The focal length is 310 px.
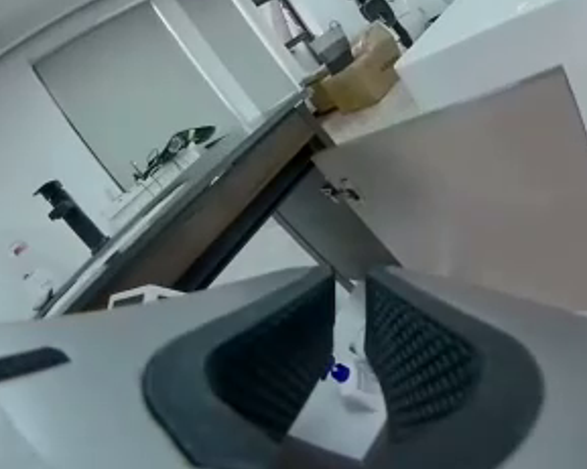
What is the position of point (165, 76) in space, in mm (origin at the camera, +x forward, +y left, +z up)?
(3217, 1572, 1723)

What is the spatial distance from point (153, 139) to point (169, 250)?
337.4 cm

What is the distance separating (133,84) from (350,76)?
2440 millimetres

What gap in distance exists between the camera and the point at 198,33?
3195 mm

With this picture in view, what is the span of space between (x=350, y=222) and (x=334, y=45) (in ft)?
8.76

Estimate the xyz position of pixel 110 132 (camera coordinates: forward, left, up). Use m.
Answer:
(3.052, 2.000, 0.945)

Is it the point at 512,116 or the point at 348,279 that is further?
the point at 348,279

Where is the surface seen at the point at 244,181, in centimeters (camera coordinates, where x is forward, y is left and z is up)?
(41.3, 6.6, 6.8)

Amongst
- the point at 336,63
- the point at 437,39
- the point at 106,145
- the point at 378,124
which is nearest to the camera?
the point at 437,39

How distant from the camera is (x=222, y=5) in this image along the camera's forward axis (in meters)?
3.35

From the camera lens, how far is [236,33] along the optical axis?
138.11 inches

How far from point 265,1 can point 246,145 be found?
4.63 metres

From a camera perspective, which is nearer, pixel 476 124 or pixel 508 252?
pixel 476 124

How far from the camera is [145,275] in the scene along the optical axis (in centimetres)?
36.5

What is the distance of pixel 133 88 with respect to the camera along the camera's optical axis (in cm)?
307.6

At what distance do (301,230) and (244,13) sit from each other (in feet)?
12.99

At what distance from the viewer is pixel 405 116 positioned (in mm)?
2041

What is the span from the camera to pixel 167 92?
325.7 centimetres

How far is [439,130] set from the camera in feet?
0.97

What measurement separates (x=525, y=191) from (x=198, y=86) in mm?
3832

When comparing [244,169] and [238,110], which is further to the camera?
[238,110]

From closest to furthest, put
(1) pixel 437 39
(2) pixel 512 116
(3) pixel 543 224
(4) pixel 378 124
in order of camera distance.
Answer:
1. (2) pixel 512 116
2. (3) pixel 543 224
3. (1) pixel 437 39
4. (4) pixel 378 124

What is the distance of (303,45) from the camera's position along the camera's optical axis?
4.20 m
